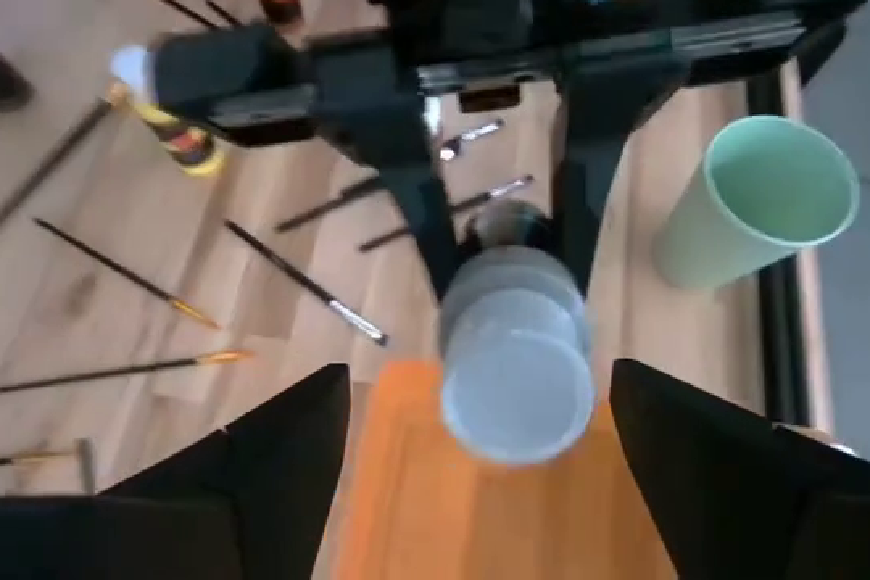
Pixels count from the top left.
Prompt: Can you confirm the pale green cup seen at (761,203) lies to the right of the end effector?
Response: Yes.

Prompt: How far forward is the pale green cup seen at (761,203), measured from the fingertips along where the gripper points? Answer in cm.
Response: Close to 23.5 cm.

